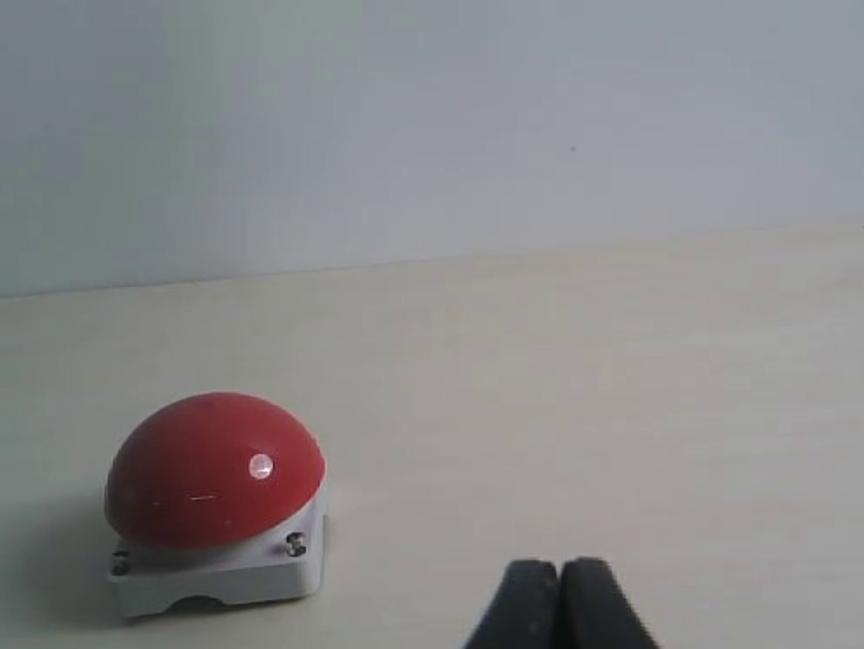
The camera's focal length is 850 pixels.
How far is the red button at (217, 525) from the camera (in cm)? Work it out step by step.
Real size ≈ 9.2 cm
Edges: (202, 393), (226, 604)
Size in pixels = √((226 − 202)² + (604 − 393)²) = 212 px
Distance = focal length × real size / size in pixels = 850 × 9.2 / 212 = 36.9 cm
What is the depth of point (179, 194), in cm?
64.3
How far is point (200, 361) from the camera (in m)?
0.568
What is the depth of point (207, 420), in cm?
36.8
